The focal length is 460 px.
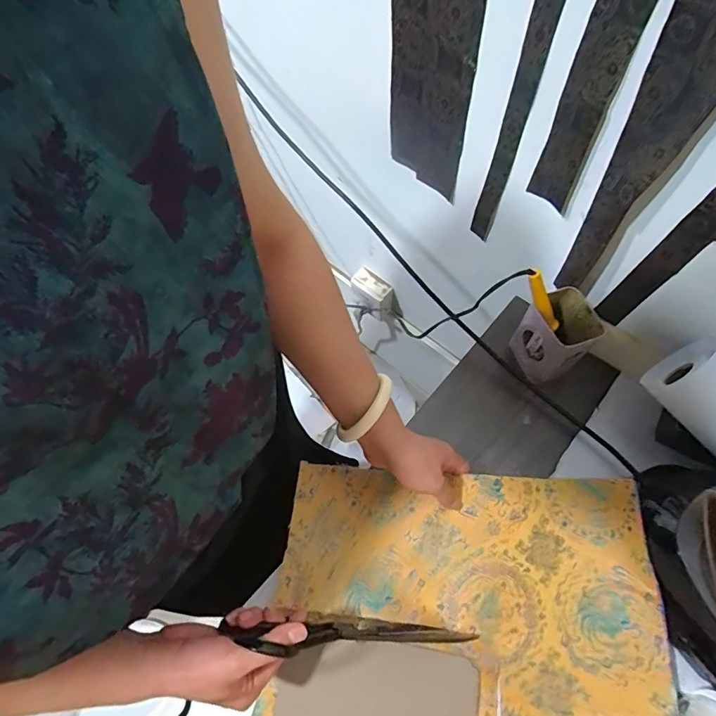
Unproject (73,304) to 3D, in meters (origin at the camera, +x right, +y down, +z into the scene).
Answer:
(-0.113, -0.021, 0.182)

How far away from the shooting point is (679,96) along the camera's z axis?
0.364 metres

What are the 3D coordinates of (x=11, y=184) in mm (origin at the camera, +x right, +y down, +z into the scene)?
(-118, -59, 155)

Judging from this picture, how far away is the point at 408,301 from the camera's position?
2.963 feet

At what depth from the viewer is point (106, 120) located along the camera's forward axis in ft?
0.554

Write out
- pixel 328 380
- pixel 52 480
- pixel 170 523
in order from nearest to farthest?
pixel 52 480 → pixel 170 523 → pixel 328 380

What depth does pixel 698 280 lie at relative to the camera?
18.34 inches

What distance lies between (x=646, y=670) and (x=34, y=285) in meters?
0.604

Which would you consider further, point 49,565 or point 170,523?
point 170,523

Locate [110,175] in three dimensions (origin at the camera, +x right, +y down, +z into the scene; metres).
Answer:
(-0.096, -0.071, 0.177)

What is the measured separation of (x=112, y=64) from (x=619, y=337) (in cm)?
59.7

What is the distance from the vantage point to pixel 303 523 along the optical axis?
52.8 centimetres

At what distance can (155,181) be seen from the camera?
0.632ft

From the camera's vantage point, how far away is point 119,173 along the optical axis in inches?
7.07

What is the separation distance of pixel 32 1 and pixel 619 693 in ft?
2.142

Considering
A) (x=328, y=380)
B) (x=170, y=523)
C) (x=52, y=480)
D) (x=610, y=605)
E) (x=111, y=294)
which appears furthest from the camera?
(x=610, y=605)

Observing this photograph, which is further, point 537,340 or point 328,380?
point 537,340

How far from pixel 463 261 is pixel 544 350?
21.2 cm

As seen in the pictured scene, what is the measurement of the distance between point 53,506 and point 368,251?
0.728 metres

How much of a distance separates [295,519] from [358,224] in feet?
1.767

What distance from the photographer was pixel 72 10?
0.493ft

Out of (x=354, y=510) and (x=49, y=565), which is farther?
(x=354, y=510)

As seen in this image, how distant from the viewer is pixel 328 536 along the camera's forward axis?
0.521 meters
